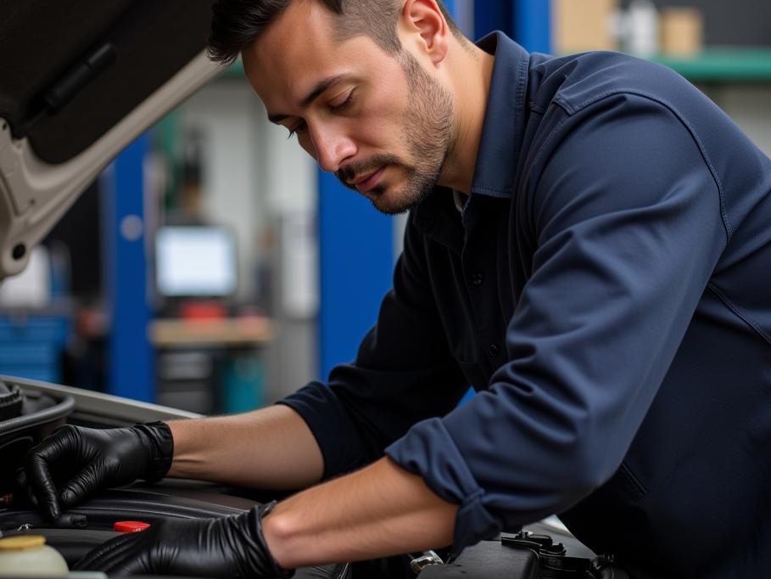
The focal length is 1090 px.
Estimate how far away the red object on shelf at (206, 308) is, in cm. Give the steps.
Edges: (179, 310), (227, 310)
Physical size ~ 27.1 cm
Size in pixels = 227 - 179 = 48 px
Distance = focal length * physical size / size in pixels = 1090 * 27.1 / 48 = 615.4 cm
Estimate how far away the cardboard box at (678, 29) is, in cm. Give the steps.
Edges: (680, 7), (681, 57)
Physical size ~ 33.8 cm
Size in pixels = sqrt((681 - 680)**2 + (57 - 7)**2) = 50 px
Distance = focal length * physical size / size in pixels = 1090 * 33.8 / 50 = 736.8 cm
